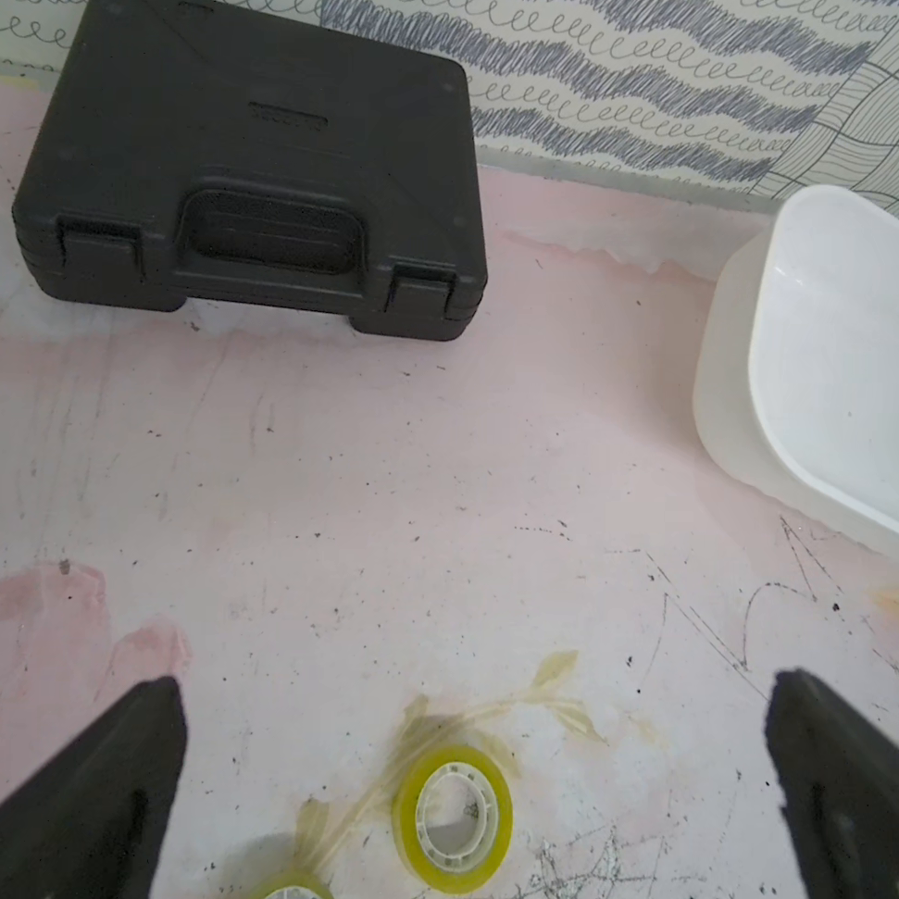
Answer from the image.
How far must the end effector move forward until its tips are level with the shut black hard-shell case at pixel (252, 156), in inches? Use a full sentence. The approach depth from the fingertips to the shut black hard-shell case at pixel (252, 156) is about 11.1 inches.
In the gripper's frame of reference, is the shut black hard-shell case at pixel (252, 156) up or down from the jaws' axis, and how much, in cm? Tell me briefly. You'd move 2.9 centimeters up.
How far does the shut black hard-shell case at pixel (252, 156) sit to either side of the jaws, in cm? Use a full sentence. The side offset from the fingertips to the shut black hard-shell case at pixel (252, 156) works out to 12.0 centimeters to the left.
